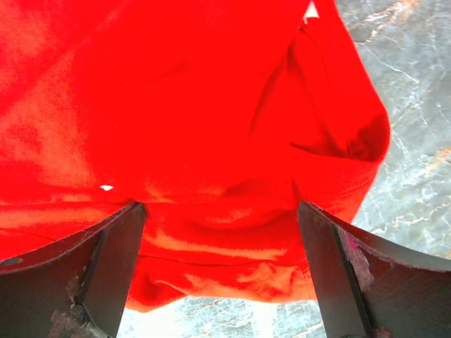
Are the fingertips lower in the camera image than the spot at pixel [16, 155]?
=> Yes.
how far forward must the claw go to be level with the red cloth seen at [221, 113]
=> The red cloth seen at [221, 113] is 0.036 meters ahead.
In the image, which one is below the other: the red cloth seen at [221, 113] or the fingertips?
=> In the image, the fingertips are below the red cloth seen at [221, 113].
